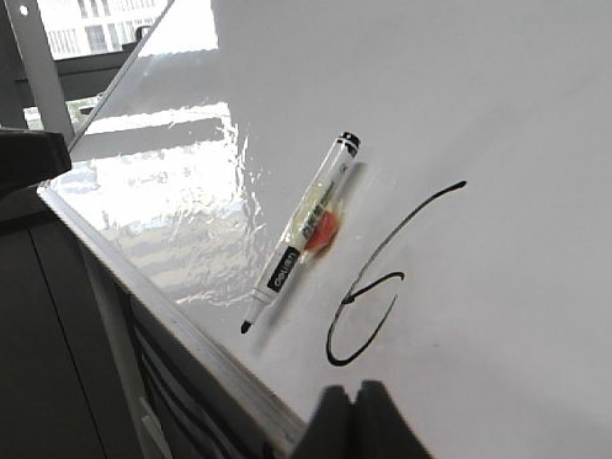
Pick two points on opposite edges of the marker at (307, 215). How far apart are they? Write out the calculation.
True size ≈ 13.8 cm
Endpoints: (242, 332), (353, 135)
Size in pixels = √((353 - 242)² + (332 - 135)²) = 226 px
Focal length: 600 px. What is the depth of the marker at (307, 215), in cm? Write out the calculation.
Depth = focal length · true size / size in pixels = 600 · 13.8 / 226 = 36.6 cm
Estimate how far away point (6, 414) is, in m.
1.032
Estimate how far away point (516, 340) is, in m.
0.256
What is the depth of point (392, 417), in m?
0.097
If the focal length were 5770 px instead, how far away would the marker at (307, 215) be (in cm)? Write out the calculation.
Depth = focal length · true size / size in pixels = 5770 · 13.8 / 226 = 352.3 cm
